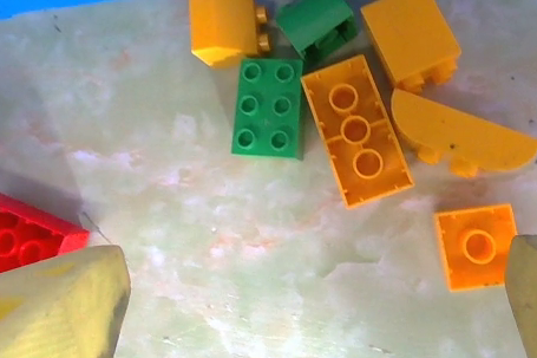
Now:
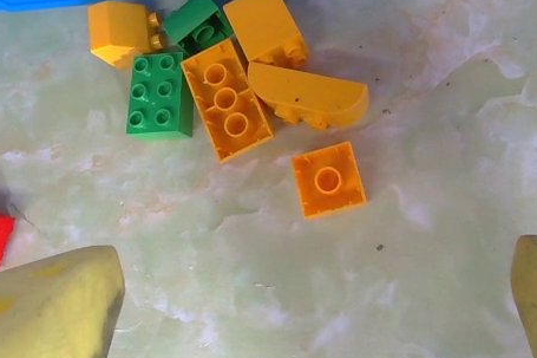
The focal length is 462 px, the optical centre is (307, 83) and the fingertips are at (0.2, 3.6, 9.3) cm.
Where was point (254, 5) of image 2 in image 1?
[401, 12]
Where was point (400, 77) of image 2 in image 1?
out of view
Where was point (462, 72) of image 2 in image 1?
out of view
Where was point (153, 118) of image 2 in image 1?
[267, 140]
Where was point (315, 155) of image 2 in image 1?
[466, 214]
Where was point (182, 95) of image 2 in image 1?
[300, 114]
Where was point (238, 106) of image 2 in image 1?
[371, 141]
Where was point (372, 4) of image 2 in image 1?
[529, 26]
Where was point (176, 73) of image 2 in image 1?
[294, 87]
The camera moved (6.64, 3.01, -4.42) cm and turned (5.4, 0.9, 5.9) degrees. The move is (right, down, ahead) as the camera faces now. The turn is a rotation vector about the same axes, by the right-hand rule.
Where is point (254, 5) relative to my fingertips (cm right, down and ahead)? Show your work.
In image 1: (401, 12)
Lens distortion: small
Corrected for the turn = (401, 12) rotated by (-5.4, -0.9, -5.9) degrees = (387, 47)
Parallax in x = 387 - 254 = 133 px
Pixels from centre = 387 - 307 = 80 px
Depth = (focal length * move right - pixels from centre * move ahead) / parallax = (462 * 6.64 - 80 * (-4.42)) / 133 = (3067.68 - (-353.6)) / 133 = 3421.28 / 133 = 25.7 cm
Right of the camera = (x - centre x) * depth / focal length = (254 - 307) * 25.7 / 462 = -2.9 cm
Down from the camera = (y - centre y) * depth / focal length = (5 - 83) * 25.7 / 462 = -4.3 cm
From the fingertips = (right, down, depth) - fingertips = (-2.9, -4.3, 25.7) - (0.2, 3.6, 9.3) = (-3.1, -7.9, 16.4) cm
Would closing now pinch that exact spot? no
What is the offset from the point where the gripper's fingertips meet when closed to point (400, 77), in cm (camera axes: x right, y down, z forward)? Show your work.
In image 1: out of view, so can't triangulate
Depth by eye ~ 26.1 cm
Right of the camera = (x - centre x) * depth / focal length = (400 - 307) * 26.1 / 462 = 5.3 cm
Down from the camera = (y - centre y) * depth / focal length = (77 - 83) * 26.1 / 462 = -0.3 cm
From the fingertips = (right, down, depth) - fingertips = (5.3, -0.3, 26.1) - (0.2, 3.6, 9.3) = (5.1, -3.9, 16.8) cm
Would closing now pinch that exact spot? no
